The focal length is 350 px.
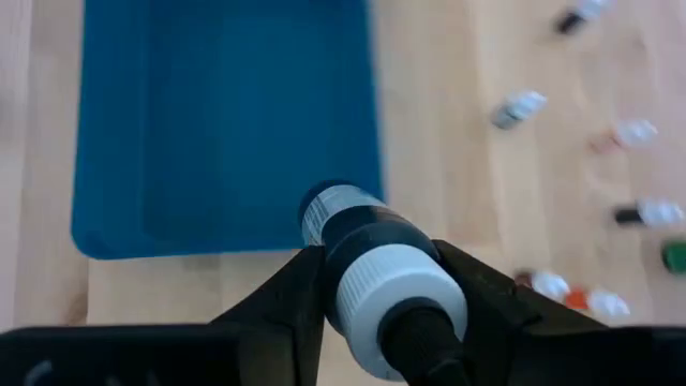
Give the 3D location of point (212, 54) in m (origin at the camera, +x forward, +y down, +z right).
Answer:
(0.294, -0.120, -0.113)

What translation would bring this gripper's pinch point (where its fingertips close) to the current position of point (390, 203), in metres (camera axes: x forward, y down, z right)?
(0.183, -0.012, 0.027)

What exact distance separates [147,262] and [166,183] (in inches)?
2.40

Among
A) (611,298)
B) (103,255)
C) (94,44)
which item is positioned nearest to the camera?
(103,255)

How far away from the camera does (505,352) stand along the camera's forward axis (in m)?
0.064

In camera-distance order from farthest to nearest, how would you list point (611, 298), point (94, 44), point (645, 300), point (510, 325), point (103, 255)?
point (645, 300), point (611, 298), point (94, 44), point (103, 255), point (510, 325)

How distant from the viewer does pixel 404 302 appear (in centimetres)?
8.0

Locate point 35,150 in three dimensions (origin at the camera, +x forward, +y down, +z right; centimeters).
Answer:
(26.4, -3.4, -23.7)

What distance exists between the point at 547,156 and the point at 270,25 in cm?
27.6

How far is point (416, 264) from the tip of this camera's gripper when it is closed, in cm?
2.8

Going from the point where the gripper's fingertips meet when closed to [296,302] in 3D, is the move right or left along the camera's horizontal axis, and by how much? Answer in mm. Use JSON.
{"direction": "left", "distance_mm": 20}

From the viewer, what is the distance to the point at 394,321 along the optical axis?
0.078 metres

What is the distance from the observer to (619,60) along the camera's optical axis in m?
0.346

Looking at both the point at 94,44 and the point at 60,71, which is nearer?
the point at 94,44

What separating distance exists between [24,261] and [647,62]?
57.7 cm

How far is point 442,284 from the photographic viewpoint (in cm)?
8.0

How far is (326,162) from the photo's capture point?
0.291 metres

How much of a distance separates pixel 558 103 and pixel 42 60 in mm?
450

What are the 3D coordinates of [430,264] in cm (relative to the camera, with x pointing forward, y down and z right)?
(8.3, 1.6, 2.0)

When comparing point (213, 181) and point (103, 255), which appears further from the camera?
point (213, 181)

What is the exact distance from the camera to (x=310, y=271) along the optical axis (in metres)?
0.081

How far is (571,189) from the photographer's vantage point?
0.316 m

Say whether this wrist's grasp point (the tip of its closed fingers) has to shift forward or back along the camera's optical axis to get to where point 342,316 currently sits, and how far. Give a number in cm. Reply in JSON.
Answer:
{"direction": "back", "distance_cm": 2.6}

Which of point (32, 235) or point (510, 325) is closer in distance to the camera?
point (510, 325)

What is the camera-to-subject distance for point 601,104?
33.5cm

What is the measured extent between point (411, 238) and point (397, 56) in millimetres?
263

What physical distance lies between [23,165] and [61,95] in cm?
6.1
